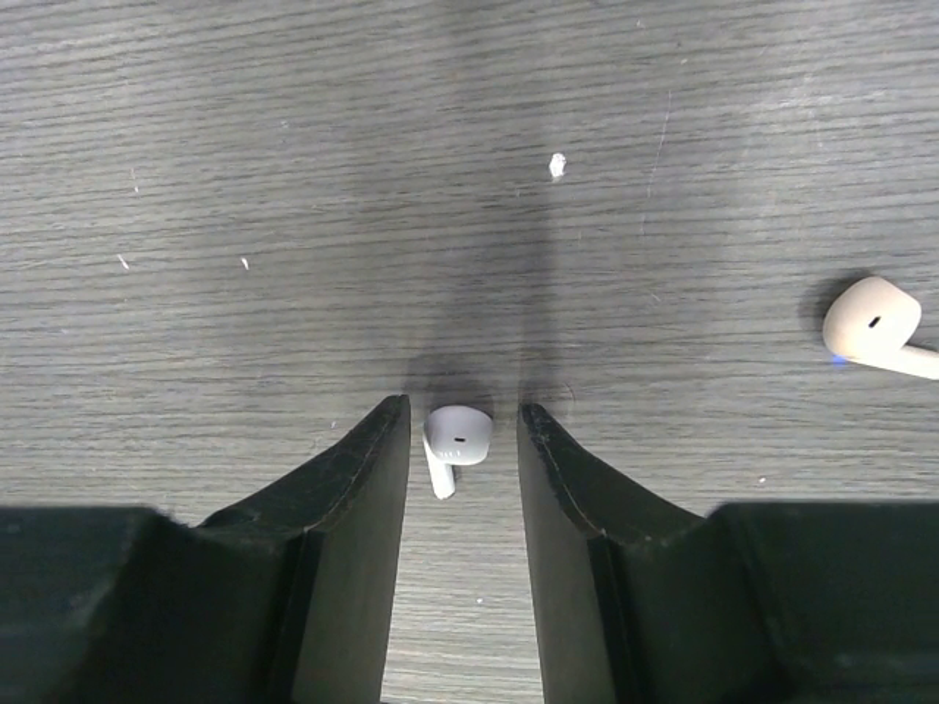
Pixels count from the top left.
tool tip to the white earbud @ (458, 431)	3 mm
